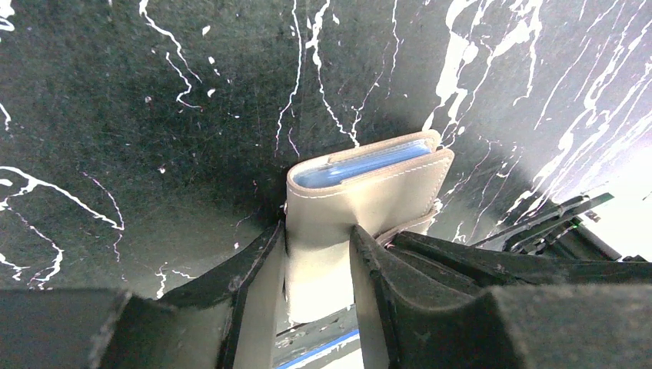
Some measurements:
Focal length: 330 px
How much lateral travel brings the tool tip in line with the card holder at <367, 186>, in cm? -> 2 right
